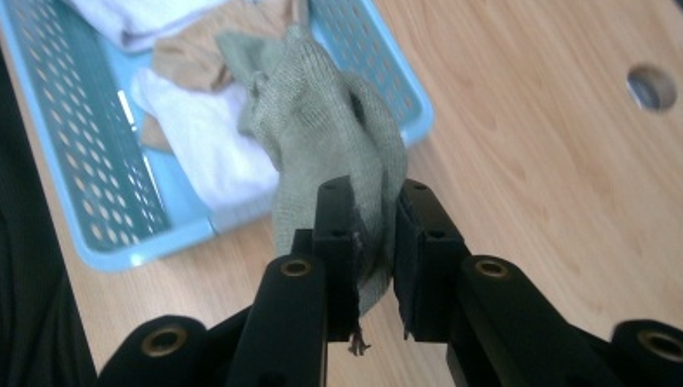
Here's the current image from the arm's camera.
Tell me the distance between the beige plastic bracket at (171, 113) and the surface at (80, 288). no beige plastic bracket in this image
